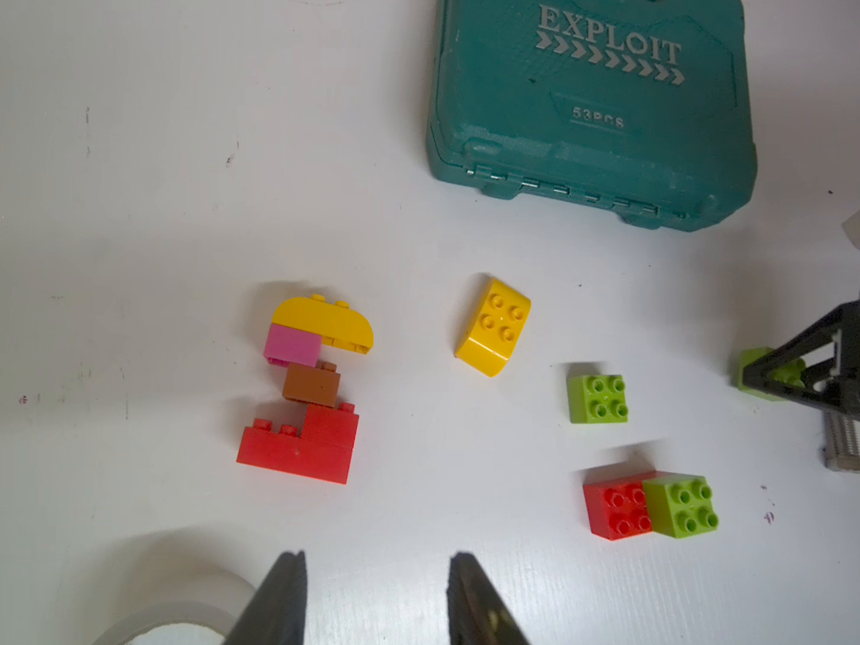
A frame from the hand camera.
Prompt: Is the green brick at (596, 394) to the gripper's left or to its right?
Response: right

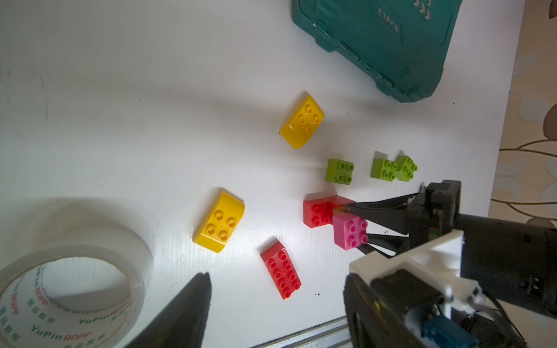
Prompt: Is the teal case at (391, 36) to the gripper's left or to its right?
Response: right

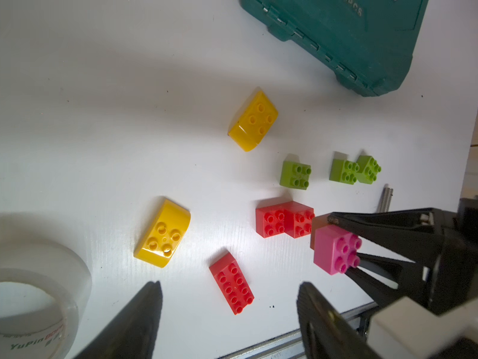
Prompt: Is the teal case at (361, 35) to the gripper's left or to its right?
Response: right

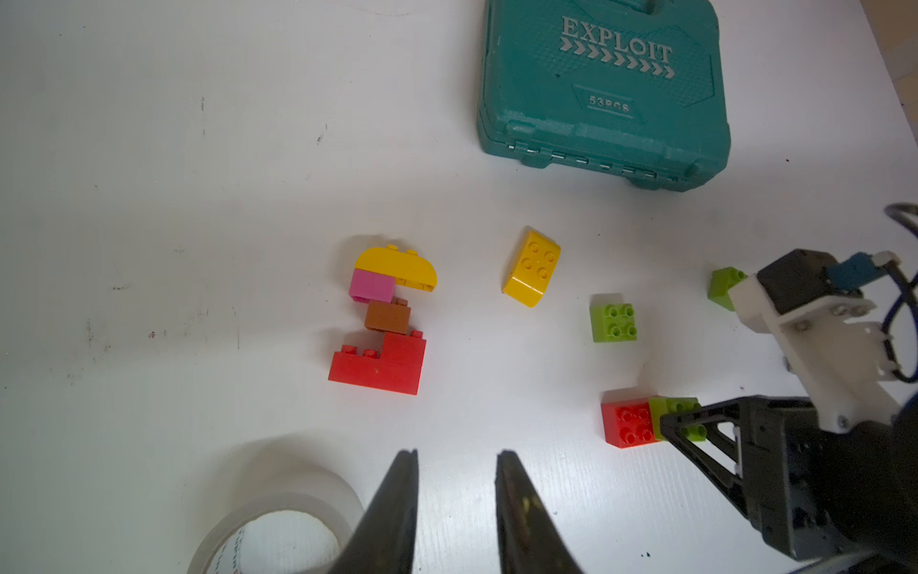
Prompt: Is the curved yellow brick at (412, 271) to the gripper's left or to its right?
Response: left

